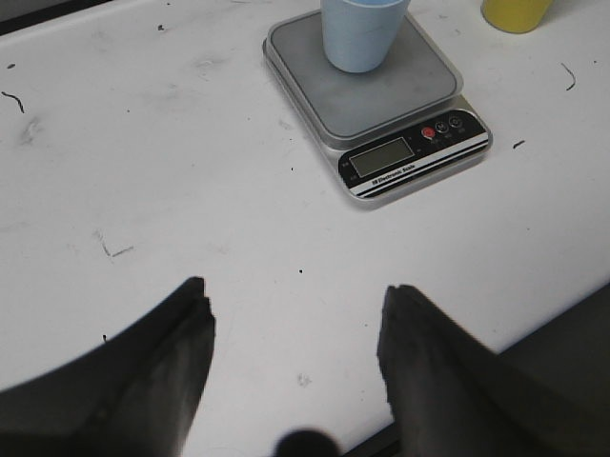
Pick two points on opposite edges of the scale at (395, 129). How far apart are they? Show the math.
Physical span ≈ 14.5 cm
Edge pixels: (311, 132), (441, 54)
Span in pixels = sqrt((441 - 311)^2 + (132 - 54)^2) = 152 px
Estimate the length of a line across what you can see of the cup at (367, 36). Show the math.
Physical span ≈ 6.0 cm
Edge pixels: (323, 36), (395, 36)
Span in pixels = 395 - 323 = 72 px
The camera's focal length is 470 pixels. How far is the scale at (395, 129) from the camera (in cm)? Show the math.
Distance = focal length * physical span / span in pixels = 470 * 14.5 / 152 = 44.8 cm
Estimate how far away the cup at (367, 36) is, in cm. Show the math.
Distance = focal length * physical span / span in pixels = 470 * 6.0 / 72 = 39.2 cm
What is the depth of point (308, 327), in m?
0.35
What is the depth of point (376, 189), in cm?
38.7
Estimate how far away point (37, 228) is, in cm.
38.1
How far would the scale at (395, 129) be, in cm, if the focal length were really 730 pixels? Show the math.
Distance = focal length * physical span / span in pixels = 730 * 14.5 / 152 = 69.6 cm
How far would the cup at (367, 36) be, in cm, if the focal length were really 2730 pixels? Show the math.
Distance = focal length * physical span / span in pixels = 2730 * 6.0 / 72 = 227.5 cm
